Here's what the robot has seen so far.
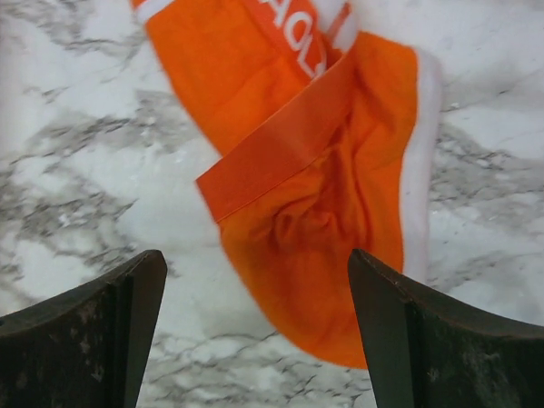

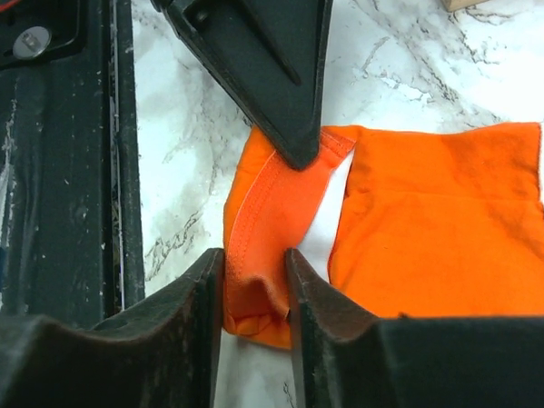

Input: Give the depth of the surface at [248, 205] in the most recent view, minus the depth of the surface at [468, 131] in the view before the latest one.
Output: -0.058 m.
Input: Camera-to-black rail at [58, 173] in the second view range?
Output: 0.213 m.
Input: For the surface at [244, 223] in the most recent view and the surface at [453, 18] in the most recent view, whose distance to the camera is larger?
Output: The surface at [453, 18] in the most recent view.
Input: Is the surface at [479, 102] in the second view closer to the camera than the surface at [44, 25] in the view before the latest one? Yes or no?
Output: Yes.
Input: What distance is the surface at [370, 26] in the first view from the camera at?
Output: 0.205 m.
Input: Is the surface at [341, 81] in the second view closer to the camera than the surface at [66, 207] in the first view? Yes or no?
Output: Yes.
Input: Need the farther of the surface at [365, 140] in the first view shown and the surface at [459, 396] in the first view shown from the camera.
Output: The surface at [365, 140] in the first view shown.
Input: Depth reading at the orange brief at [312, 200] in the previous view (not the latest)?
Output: 0.186 m.
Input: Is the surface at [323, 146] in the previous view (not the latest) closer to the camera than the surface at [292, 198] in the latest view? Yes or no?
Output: No.
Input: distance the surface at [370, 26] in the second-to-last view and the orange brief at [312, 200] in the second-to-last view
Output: 0.108 m.
